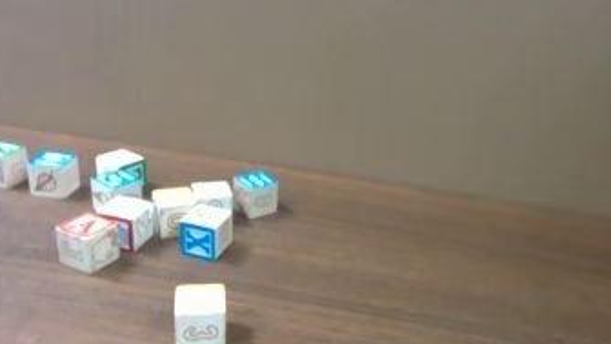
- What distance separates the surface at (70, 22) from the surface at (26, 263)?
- 11.4 in
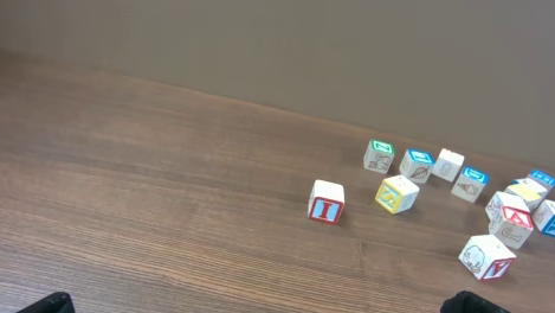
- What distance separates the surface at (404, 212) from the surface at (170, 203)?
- 10.1 in
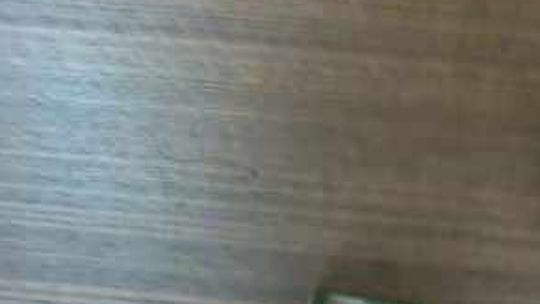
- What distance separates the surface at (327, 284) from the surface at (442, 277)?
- 1.2 in
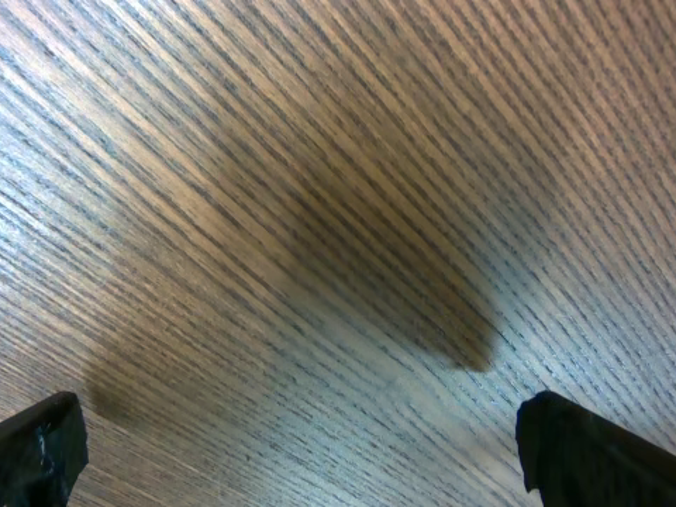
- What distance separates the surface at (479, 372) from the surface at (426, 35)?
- 2.9 in
